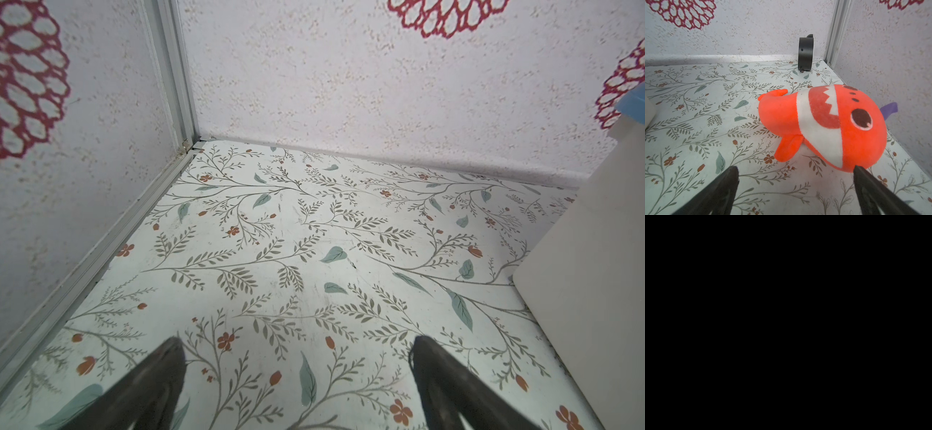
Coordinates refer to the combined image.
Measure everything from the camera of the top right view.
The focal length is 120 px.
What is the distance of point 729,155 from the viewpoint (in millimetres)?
191

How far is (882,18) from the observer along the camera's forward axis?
0.270 m

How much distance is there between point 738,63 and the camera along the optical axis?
398mm

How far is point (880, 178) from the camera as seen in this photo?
167mm

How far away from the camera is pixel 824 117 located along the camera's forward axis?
13.6cm

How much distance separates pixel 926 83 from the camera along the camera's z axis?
0.205 m

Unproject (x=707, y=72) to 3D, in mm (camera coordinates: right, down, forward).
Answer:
(-227, -93, 354)

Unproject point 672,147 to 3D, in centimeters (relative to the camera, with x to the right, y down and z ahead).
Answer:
(-17.6, 5.7, 19.8)

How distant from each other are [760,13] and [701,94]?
28.2 cm

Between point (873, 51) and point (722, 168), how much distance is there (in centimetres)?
40.7

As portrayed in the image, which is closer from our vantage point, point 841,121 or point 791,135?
point 841,121

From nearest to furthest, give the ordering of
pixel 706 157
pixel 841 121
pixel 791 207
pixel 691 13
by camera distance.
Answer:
pixel 841 121 → pixel 791 207 → pixel 706 157 → pixel 691 13

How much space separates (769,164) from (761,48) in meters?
0.385

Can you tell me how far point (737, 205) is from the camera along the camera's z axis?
149 millimetres

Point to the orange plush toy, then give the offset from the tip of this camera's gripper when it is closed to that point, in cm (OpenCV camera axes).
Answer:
(822, 125), offset (3.4, -3.0, 4.0)

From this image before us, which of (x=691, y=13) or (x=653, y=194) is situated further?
(x=691, y=13)

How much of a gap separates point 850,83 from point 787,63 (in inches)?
8.95

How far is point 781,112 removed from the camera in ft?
0.556
